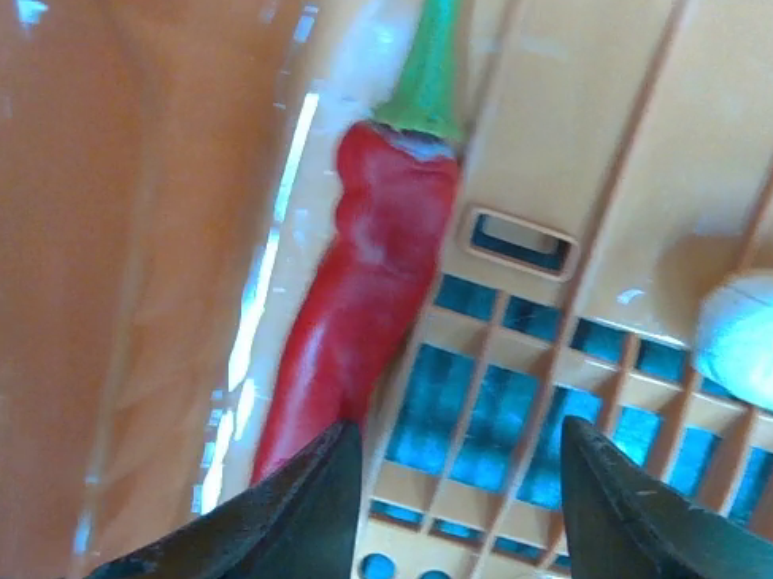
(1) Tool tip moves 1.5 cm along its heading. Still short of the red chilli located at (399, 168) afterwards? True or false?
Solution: true
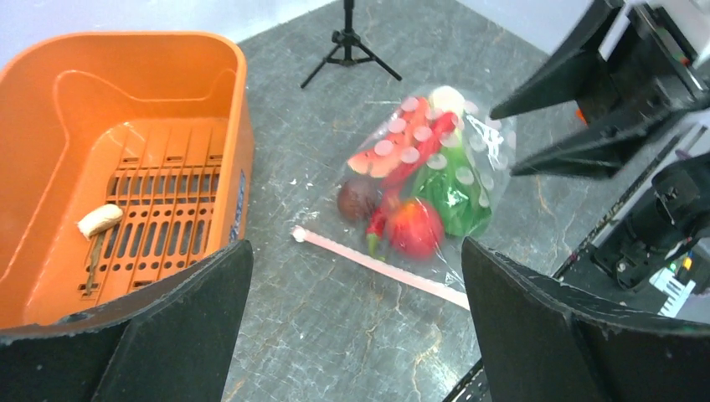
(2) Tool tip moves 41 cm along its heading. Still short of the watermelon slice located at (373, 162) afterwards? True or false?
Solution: false
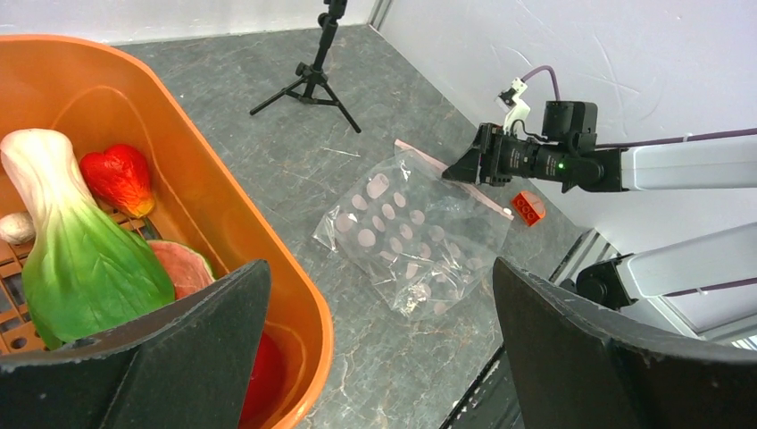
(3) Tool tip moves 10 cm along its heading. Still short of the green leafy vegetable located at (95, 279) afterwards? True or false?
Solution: false
